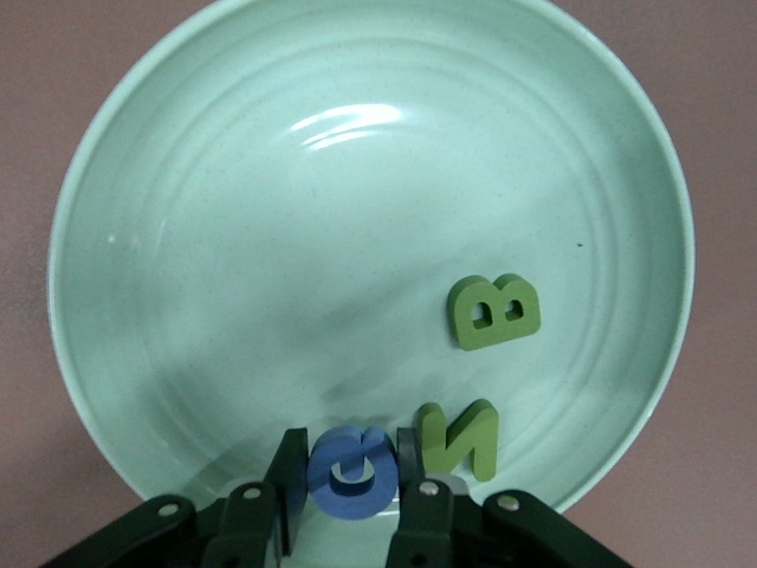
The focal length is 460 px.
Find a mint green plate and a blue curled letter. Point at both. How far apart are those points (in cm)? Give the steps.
Mint green plate: at (282, 194), depth ~ 14.8 cm
Blue curled letter: at (353, 497), depth ~ 14.2 cm
Gap in the image plane ~ 9.8 cm
Depth gap = 14.8 - 14.2 = 0.6 cm
Total distance = sqrt(gap in the image plane**2 + depth gap**2) = sqrt(9.8**2 + 0.6**2) = 9.8 cm
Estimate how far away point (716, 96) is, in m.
0.159
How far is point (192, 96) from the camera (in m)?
0.128
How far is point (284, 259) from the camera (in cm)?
15.4
